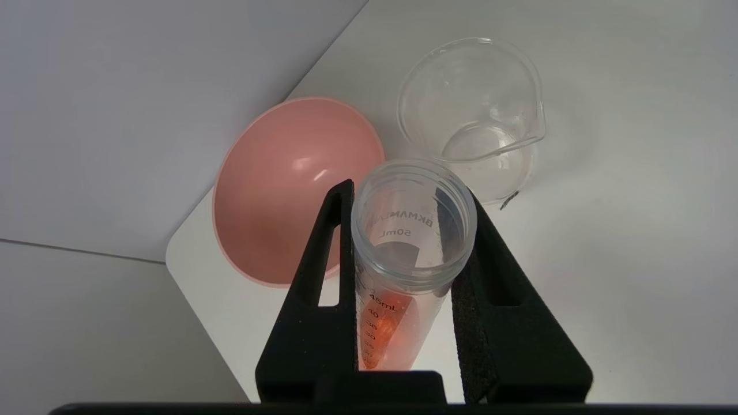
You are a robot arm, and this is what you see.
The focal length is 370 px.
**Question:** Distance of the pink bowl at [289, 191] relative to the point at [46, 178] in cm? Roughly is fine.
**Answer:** 19

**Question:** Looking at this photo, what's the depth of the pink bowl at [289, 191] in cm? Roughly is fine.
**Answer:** 34

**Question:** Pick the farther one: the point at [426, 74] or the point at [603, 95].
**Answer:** point at [426, 74]

